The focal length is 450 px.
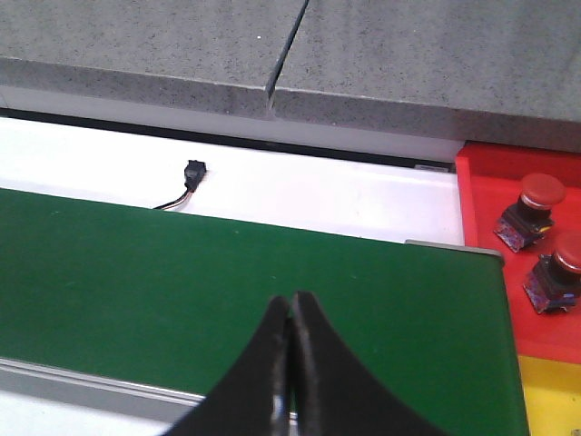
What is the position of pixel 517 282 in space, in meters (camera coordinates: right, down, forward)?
(0.219, 0.071, 0.428)

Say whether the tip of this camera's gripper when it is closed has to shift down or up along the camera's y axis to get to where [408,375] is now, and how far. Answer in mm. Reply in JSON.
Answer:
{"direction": "down", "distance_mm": 80}

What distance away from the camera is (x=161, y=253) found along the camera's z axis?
0.364 meters

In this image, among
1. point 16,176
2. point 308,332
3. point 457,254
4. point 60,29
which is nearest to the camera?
point 308,332

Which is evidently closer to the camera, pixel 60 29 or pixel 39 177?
pixel 39 177

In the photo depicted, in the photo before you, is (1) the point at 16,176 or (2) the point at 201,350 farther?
(1) the point at 16,176

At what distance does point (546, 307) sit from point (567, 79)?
262 millimetres

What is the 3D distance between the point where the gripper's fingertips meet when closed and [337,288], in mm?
230

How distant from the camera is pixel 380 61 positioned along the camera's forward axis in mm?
522

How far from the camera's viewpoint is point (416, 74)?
1.645 ft

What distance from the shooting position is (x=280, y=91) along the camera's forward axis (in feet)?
1.587

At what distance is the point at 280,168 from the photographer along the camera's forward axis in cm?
53.6

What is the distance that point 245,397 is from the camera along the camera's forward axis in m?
0.070

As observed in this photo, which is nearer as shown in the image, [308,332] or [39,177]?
[308,332]

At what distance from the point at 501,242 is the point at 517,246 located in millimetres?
19

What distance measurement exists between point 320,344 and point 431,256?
297 mm

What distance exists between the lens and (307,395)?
0.074 m

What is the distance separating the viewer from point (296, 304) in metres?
0.105

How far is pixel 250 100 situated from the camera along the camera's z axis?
1.629 ft

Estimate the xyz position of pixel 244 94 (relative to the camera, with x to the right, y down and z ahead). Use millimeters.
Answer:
(-47, -124, 493)

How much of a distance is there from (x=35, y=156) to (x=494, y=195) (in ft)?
1.785

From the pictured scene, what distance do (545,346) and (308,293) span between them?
320 mm

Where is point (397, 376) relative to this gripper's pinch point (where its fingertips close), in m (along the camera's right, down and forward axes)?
(0.070, 0.080, 0.182)

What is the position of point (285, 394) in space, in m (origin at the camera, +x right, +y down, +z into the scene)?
(0.000, 0.030, 0.072)

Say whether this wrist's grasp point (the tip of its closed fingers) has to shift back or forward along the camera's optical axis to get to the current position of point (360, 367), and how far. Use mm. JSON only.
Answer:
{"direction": "back", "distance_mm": 38}

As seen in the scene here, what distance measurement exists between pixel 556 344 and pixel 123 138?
52.1 centimetres

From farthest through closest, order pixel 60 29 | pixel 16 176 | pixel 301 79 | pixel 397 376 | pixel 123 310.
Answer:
pixel 60 29 > pixel 16 176 > pixel 301 79 > pixel 123 310 > pixel 397 376
